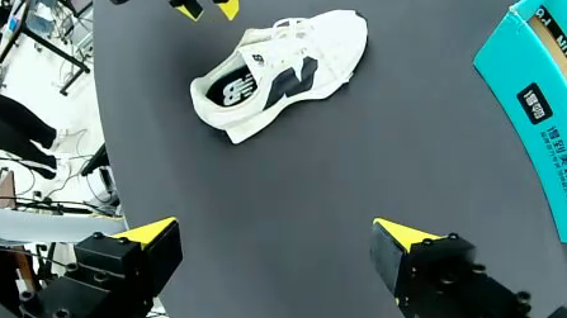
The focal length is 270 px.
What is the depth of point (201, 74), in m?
0.471
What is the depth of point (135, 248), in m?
0.071
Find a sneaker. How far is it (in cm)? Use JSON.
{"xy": [282, 66], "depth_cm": 33.9}
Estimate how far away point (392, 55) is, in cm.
40.1
